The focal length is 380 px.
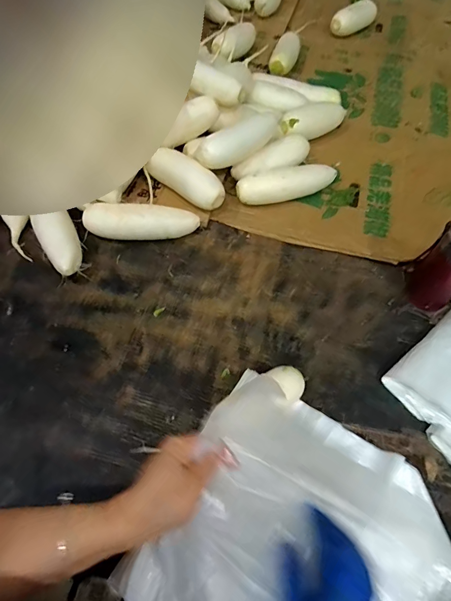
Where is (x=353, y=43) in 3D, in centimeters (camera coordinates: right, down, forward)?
(37.6, -75.7, 110.9)

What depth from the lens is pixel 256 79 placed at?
80.8cm

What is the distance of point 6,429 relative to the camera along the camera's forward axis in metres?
0.497

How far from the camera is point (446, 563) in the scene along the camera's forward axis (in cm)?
43.4

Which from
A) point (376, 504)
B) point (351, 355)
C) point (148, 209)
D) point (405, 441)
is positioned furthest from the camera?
point (148, 209)

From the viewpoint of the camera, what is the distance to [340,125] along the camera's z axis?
877mm

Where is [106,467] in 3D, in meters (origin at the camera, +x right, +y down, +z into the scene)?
(-0.153, 0.216, 0.486)

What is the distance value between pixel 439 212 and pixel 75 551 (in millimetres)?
742

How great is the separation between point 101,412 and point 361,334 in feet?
1.339

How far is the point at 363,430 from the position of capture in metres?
0.525

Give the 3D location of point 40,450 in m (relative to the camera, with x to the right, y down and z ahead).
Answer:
(-0.240, 0.195, 0.489)

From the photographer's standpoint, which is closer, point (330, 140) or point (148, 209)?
point (148, 209)

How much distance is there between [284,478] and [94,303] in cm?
38.6

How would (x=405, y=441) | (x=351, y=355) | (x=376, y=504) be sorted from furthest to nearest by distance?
(x=351, y=355)
(x=405, y=441)
(x=376, y=504)

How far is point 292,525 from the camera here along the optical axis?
0.396 meters

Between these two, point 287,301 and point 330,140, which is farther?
point 330,140

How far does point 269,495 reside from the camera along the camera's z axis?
0.402 m

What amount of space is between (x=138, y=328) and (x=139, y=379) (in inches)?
3.23

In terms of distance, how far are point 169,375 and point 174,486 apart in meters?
0.220

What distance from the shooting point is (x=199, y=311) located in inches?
23.99

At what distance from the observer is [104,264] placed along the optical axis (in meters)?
0.650

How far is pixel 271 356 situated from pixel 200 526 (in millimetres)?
272

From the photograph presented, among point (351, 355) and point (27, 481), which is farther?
point (351, 355)
